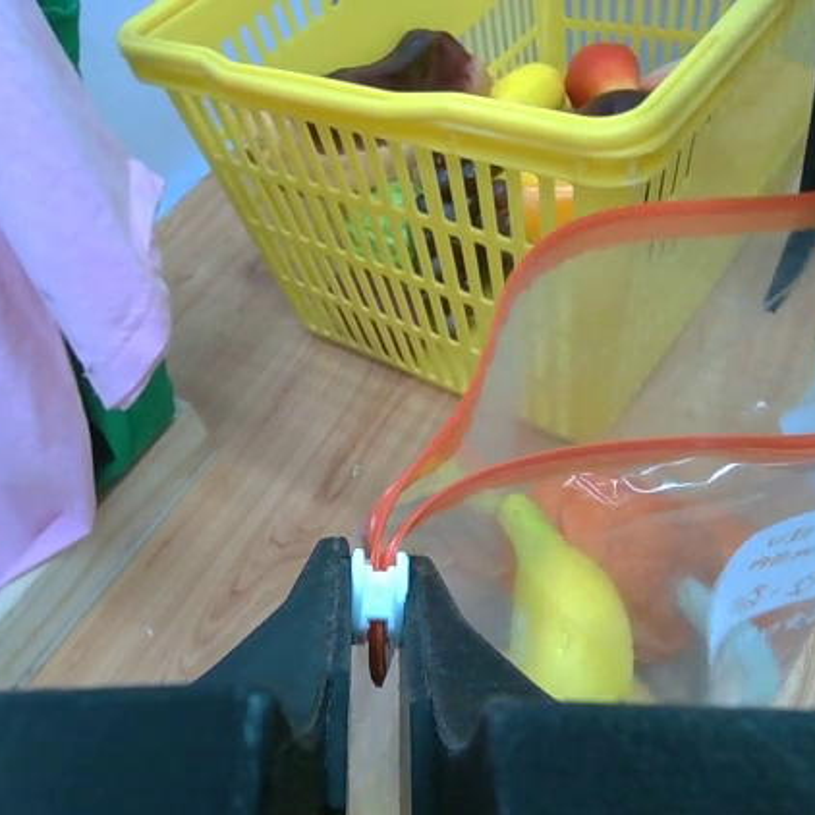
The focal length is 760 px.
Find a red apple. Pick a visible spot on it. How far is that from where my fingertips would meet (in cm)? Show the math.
Where the fingertips would meet: at (378, 564), depth: about 14.9 cm
Red apple: at (605, 66), depth: about 63.6 cm
Forward = object depth - fingertip depth = 63.6 - 14.9 = 48.7 cm
Right of the fingertips: about 19.0 cm
Down from the fingertips: about -36.2 cm
Distance = sqrt(forward^2 + right^2 + down^2) = sqrt(48.7^2 + 19.0^2 + (-36.2)^2) = 63.6 cm
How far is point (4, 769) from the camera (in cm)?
3.2
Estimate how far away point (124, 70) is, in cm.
69.7
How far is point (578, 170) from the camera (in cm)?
28.3
